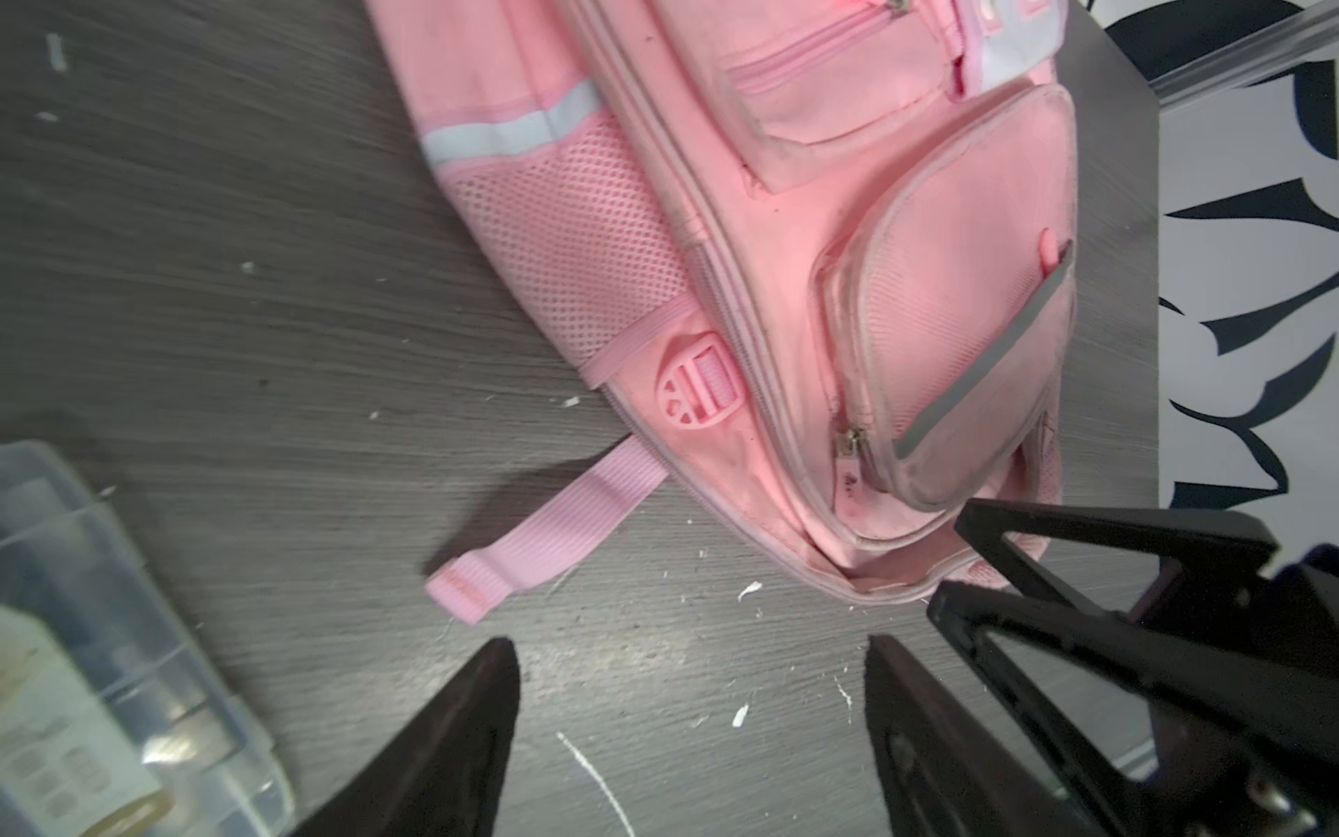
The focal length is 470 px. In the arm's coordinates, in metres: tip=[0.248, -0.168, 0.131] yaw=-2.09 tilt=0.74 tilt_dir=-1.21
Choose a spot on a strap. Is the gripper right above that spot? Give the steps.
Strap: pixel (574, 521)
Going straight down, the gripper lands at: (550, 565)
Offset right in the image ~ 0.010 m
Offset up in the image ~ 0.014 m
Image right, in the arm's axes = (cos(yaw), sin(yaw)) = (cos(-2.09), sin(-2.09)) = (-0.496, -0.868)
Image up, in the arm's axes = (-sin(yaw), cos(yaw)) = (0.868, -0.496)
Move = offset right * image right + offset up * image up = 0.010 * (-0.496, -0.868) + 0.014 * (0.868, -0.496) = (0.007, -0.016) m
New position = tip + move = (0.248, -0.168) + (0.007, -0.016) = (0.255, -0.184) m
Distance to move = sqrt(0.007**2 + (-0.016)**2) = 0.017 m
Lined up (within 0.02 m)? 0.017 < 0.02, so yes
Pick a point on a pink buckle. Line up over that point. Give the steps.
Pink buckle: pixel (699, 388)
Going straight down, the gripper lands at: (550, 565)
Offset right in the image ~ 0.060 m
Offset up in the image ~ 0.064 m
Image right, in the arm's axes = (cos(yaw), sin(yaw)) = (cos(-2.09), sin(-2.09)) = (-0.496, -0.868)
Image up, in the arm's axes = (-sin(yaw), cos(yaw)) = (0.868, -0.496)
Move = offset right * image right + offset up * image up = 0.060 * (-0.496, -0.868) + 0.064 * (0.868, -0.496) = (0.026, -0.084) m
New position = tip + move = (0.248, -0.168) + (0.026, -0.084) = (0.274, -0.252) m
Distance to move = sqrt(0.026**2 + (-0.084)**2) = 0.088 m
Already lined up (within 0.02 m)? 0.088 >= 0.02, so no
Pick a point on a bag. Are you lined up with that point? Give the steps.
Bag: pixel (764, 199)
Going straight down, the gripper lands at: (550, 565)
Offset right in the image ~ 0.060 m
Offset up in the image ~ 0.124 m
Image right, in the arm's axes = (cos(yaw), sin(yaw)) = (cos(-2.09), sin(-2.09)) = (-0.496, -0.868)
Image up, in the arm's axes = (-sin(yaw), cos(yaw)) = (0.868, -0.496)
Move = offset right * image right + offset up * image up = 0.060 * (-0.496, -0.868) + 0.124 * (0.868, -0.496) = (0.078, -0.114) m
New position = tip + move = (0.248, -0.168) + (0.078, -0.114) = (0.326, -0.282) m
Distance to move = sqrt(0.078**2 + (-0.114)**2) = 0.138 m
Lined up (within 0.02 m)? 0.138 >= 0.02, so no
